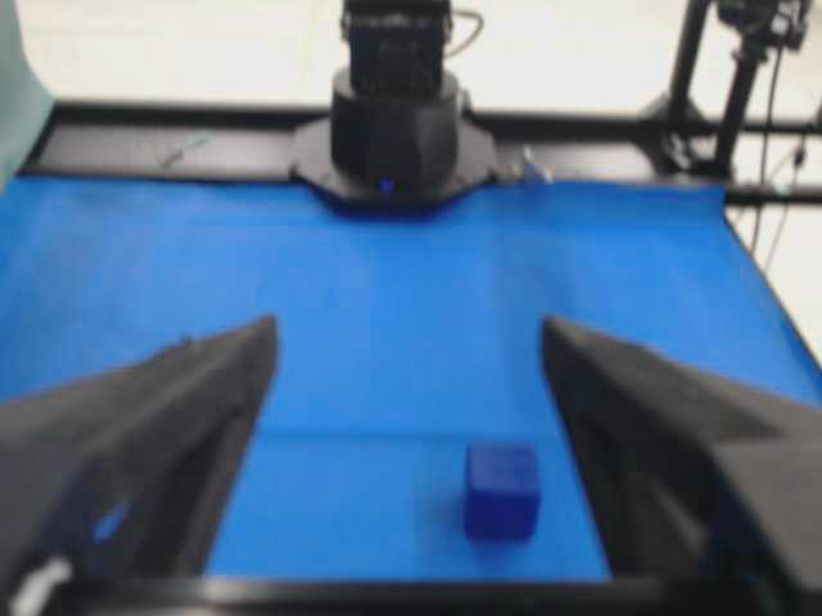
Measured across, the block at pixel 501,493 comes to 4 centimetres.
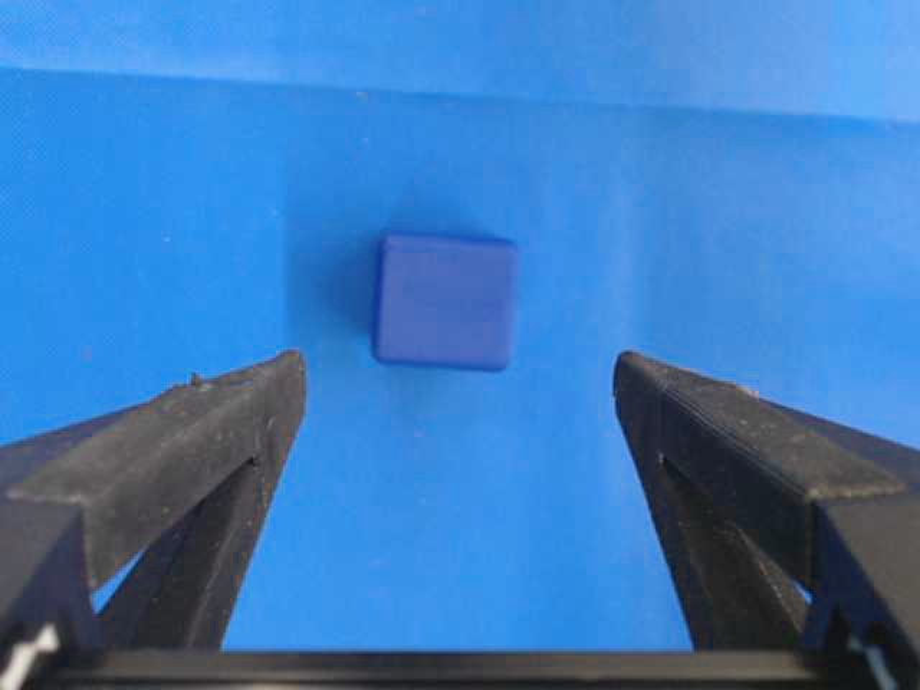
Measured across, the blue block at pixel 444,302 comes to 4 centimetres.
